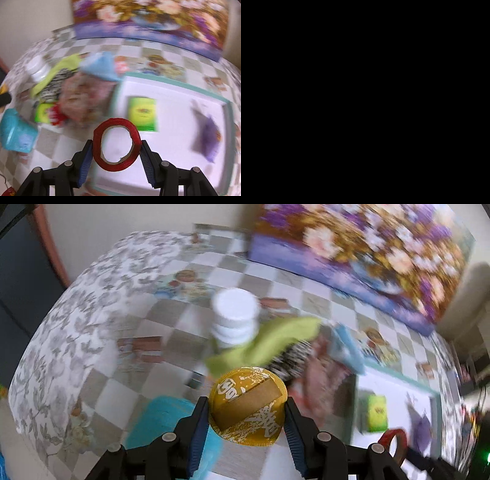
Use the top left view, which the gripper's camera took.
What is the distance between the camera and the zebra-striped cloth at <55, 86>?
19.4 centimeters
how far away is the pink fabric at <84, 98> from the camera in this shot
19.6 centimeters
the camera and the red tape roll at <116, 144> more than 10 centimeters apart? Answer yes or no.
yes
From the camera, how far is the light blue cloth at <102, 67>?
19.3 centimeters
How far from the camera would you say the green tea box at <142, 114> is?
18.6 centimeters
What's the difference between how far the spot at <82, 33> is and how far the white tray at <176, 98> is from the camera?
15.4 centimeters
